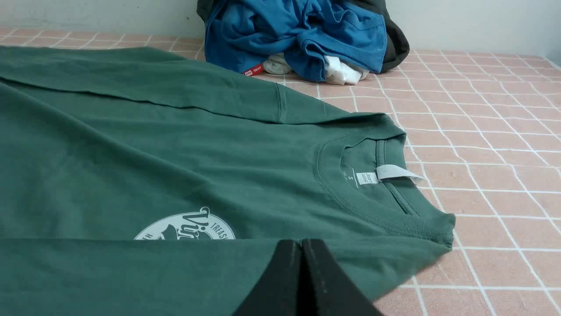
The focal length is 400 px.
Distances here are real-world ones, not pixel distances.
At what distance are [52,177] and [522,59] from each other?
2.555ft

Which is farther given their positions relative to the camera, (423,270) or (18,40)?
(18,40)

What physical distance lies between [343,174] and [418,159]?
93 mm

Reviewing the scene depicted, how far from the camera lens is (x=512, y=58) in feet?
2.437

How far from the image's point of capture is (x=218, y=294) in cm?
27.5

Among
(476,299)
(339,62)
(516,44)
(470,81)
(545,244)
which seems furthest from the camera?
(516,44)

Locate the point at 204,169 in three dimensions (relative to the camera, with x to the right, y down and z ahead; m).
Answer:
(-0.084, 0.004, 0.395)

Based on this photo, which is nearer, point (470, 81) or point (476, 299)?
point (476, 299)

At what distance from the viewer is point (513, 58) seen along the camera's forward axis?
74.3 cm

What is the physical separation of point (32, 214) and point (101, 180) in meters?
0.063

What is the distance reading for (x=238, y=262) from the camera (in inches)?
11.75

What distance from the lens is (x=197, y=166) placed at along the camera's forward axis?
40.1cm

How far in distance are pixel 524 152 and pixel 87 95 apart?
527 mm

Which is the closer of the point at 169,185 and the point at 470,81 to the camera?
the point at 169,185

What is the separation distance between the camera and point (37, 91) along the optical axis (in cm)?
48.3

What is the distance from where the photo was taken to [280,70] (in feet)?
2.015

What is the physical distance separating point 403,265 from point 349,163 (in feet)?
0.471

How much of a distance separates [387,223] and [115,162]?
10.51 inches

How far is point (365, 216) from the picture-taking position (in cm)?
34.9

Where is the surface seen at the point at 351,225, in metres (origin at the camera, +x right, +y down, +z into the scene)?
(0.053, 0.051, 0.339)

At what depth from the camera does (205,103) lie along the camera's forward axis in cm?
51.1

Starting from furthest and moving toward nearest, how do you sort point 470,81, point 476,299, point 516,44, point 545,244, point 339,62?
1. point 516,44
2. point 470,81
3. point 339,62
4. point 545,244
5. point 476,299

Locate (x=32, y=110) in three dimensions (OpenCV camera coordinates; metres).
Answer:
(-0.280, -0.060, 0.435)
